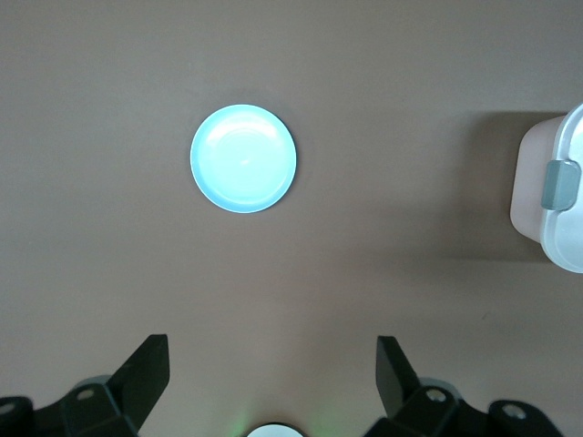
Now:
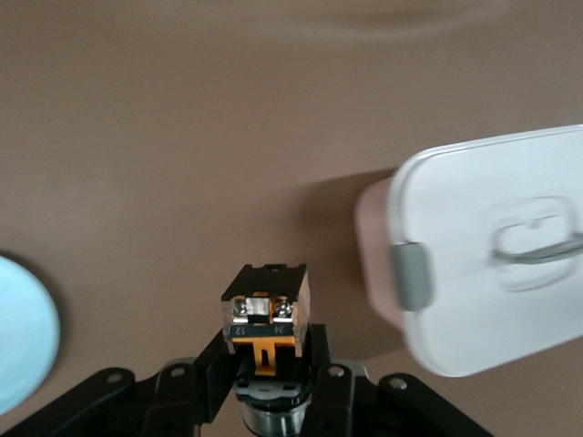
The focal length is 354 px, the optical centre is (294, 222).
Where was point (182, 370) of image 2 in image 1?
on the gripper
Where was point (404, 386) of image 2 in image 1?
on the gripper
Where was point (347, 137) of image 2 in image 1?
[534, 78]
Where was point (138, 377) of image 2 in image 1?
[331, 217]
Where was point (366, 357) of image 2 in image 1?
[491, 258]
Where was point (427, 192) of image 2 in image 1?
out of view
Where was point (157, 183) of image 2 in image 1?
[377, 88]
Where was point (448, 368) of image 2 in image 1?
[567, 261]
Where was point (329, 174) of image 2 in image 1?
[508, 107]
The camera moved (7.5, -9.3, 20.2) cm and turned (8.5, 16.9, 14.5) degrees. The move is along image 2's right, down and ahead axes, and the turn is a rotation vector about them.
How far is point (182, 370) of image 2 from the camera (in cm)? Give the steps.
Same point in image 1: it moves with the camera, so can't triangulate
Depth ≈ 11.8 cm
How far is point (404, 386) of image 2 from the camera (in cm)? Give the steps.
Same point in image 1: it moves with the camera, so can't triangulate
Depth ≈ 10.7 cm
